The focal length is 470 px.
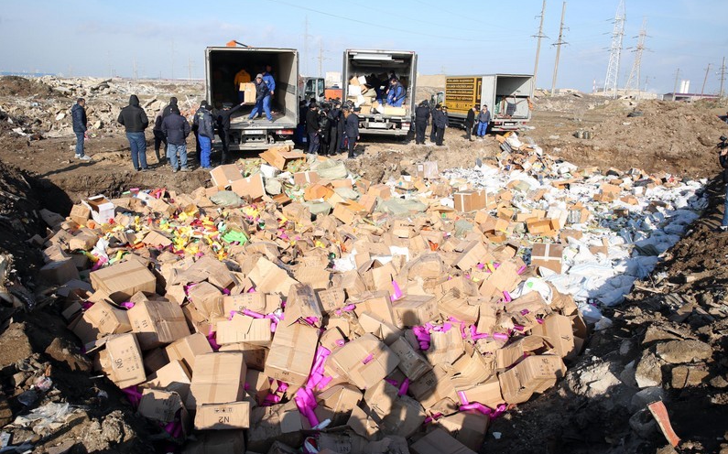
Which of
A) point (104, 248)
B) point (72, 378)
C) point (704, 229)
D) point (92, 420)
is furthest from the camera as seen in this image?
point (704, 229)

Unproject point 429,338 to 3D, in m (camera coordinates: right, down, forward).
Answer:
(0.68, 1.16, 4.89)

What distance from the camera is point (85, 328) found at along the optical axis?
4148mm

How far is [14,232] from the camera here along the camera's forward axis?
18.1 ft

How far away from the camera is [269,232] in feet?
22.8

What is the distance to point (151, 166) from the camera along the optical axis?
9.57 meters

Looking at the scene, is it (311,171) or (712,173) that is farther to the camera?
(712,173)

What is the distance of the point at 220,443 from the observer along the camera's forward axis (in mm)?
3237

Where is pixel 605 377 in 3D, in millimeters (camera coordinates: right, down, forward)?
(1989, 1240, 3876)

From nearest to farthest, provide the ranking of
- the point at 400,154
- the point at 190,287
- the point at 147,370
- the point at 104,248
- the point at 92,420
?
the point at 92,420 → the point at 147,370 → the point at 190,287 → the point at 104,248 → the point at 400,154

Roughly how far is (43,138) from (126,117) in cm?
686

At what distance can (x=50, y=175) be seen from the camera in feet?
26.8

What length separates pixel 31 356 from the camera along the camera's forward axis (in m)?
3.15

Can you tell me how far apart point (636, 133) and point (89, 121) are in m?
18.7

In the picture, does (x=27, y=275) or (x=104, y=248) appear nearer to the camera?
(x=27, y=275)

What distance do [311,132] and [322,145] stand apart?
0.95 meters

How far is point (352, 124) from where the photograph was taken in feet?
38.3

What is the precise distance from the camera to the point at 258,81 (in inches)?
411

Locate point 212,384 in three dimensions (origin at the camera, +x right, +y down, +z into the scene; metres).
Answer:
(-1.20, 1.26, 3.71)

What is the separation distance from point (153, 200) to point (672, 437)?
282 inches

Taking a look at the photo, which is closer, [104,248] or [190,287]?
[190,287]

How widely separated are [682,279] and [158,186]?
8073mm

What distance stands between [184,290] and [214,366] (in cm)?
149
